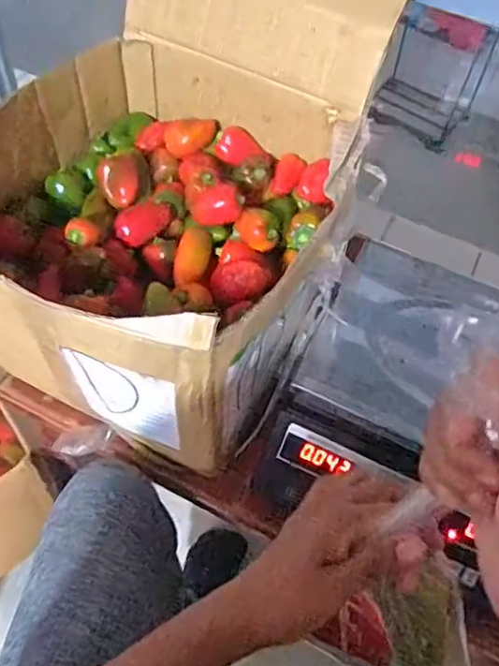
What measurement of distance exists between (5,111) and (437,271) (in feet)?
1.610

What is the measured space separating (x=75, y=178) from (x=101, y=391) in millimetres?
261

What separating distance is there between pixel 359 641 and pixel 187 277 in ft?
1.136

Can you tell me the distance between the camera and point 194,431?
1.876 ft

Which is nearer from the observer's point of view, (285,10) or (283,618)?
(283,618)

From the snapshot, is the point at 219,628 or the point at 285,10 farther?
the point at 285,10

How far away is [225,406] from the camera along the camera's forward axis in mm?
558

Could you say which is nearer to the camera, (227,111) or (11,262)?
(11,262)

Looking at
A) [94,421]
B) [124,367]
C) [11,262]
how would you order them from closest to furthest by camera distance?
[124,367] < [11,262] < [94,421]

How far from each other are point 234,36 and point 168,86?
113mm

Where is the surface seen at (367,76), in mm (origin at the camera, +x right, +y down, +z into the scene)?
(116, -252, 577)

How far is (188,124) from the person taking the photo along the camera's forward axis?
0.670 meters

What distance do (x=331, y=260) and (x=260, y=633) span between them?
31.1 centimetres

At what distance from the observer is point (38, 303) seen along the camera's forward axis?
0.461 meters

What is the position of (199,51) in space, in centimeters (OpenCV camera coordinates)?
(-5.5, -31.3, 64.9)

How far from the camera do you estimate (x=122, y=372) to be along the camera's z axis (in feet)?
1.701

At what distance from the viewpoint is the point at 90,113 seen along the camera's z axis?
2.280ft

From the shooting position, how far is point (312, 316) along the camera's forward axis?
0.627 metres

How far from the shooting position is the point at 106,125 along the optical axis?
28.58 inches

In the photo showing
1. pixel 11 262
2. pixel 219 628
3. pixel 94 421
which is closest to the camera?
pixel 219 628

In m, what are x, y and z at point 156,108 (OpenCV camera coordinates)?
(-0.114, -0.277, 0.724)

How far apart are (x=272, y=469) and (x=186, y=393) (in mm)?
188

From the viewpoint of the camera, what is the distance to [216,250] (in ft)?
2.031
